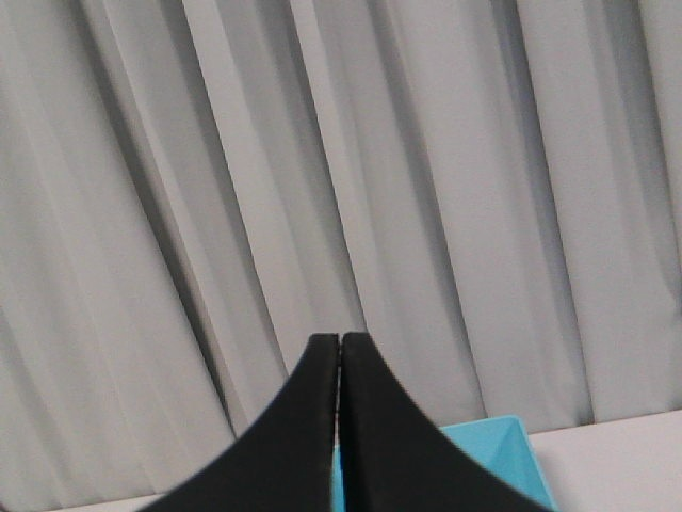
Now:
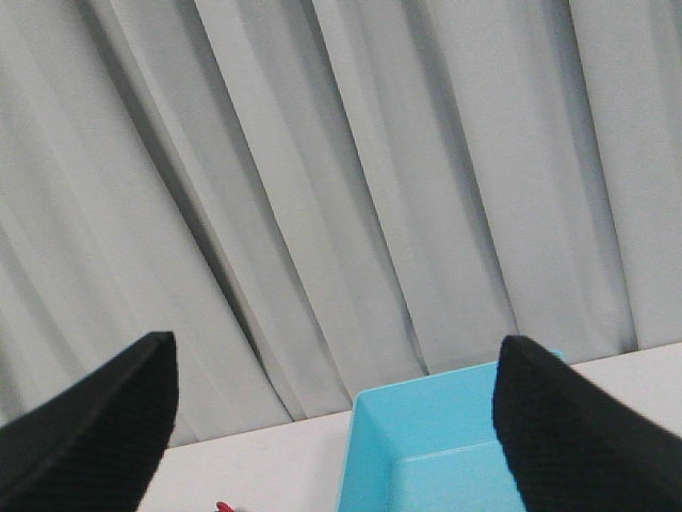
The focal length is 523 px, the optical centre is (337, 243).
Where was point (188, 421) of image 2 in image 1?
[146, 471]
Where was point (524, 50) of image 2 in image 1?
[494, 137]
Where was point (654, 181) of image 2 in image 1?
[608, 263]
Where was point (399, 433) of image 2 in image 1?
hidden
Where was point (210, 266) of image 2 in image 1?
[187, 313]
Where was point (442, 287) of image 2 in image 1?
[411, 349]
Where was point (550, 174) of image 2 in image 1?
[514, 249]
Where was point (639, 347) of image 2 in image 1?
[596, 420]
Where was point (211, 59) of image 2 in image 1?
[210, 119]
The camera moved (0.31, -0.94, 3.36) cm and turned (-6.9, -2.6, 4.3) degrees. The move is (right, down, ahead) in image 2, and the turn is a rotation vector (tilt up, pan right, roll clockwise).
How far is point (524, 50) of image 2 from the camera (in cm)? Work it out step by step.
Match in image 1: (494, 137)
Lens distortion: small
With the camera's turn undone = (494, 137) rotated by (6.9, 2.6, -4.3) degrees = (515, 54)
Disparity in x = 515 - 524 = -9 px, too small to triangulate
Depth by eye ≈ 54.6 cm
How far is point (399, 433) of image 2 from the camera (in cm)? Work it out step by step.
Match in image 1: hidden, so can't triangulate
Depth by eye ≈ 63.6 cm
